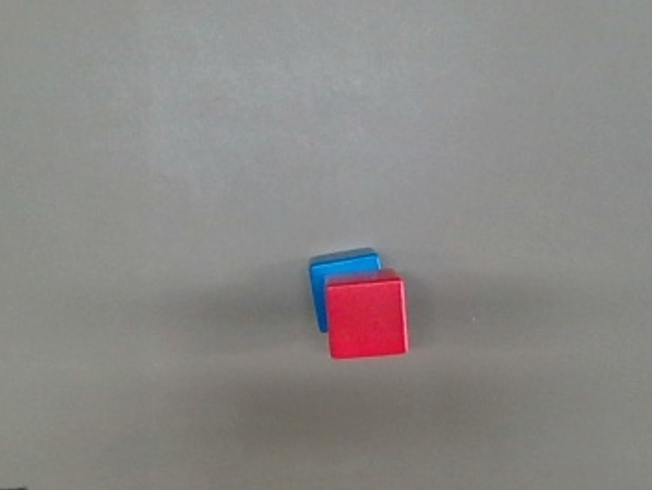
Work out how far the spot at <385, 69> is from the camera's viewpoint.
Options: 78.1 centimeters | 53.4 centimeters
53.4 centimeters
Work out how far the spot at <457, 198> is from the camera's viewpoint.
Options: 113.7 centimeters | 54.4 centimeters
54.4 centimeters
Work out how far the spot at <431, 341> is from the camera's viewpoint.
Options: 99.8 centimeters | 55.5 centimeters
55.5 centimeters
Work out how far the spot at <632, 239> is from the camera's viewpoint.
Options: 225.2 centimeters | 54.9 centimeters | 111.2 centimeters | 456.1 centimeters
54.9 centimeters
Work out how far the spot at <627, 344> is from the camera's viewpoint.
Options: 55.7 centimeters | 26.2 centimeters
55.7 centimeters
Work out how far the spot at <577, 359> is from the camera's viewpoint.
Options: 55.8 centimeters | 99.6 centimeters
55.8 centimeters
